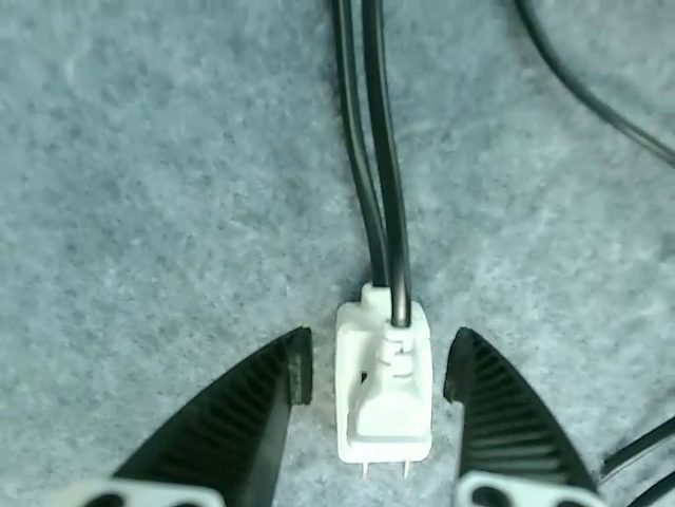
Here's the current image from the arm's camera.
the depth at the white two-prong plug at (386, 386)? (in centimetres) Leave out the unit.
13.5
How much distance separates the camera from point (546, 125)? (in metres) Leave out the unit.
0.131
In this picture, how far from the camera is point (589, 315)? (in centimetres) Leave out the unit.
15.1
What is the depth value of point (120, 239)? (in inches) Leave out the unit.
5.5
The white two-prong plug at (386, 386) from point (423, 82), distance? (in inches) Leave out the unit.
3.3
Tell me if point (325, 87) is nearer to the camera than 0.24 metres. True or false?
true
